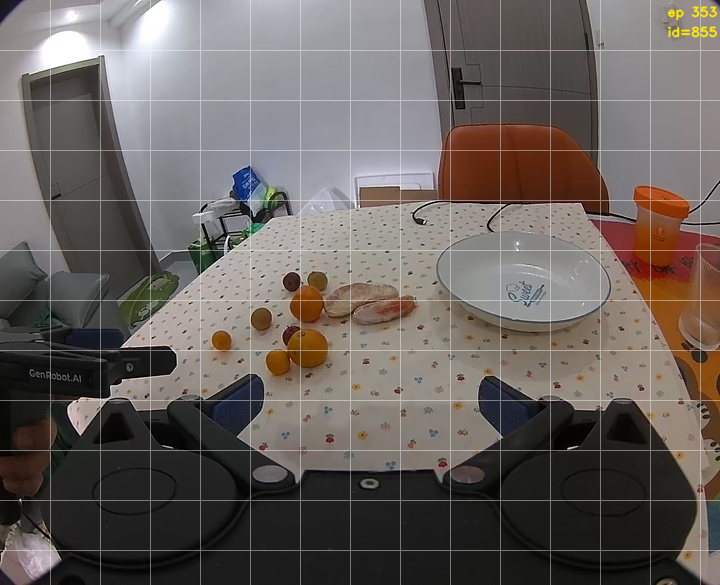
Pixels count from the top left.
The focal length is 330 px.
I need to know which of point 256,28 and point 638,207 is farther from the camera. Point 256,28.
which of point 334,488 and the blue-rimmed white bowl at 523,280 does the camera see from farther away The blue-rimmed white bowl at 523,280.
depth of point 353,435 250 millimetres.
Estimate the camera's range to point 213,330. 407 millimetres.
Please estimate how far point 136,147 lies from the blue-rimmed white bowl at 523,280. 2998 millimetres.
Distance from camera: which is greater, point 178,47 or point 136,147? Point 136,147.
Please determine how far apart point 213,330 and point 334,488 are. 406 millimetres.
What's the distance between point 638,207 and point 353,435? 516 millimetres.
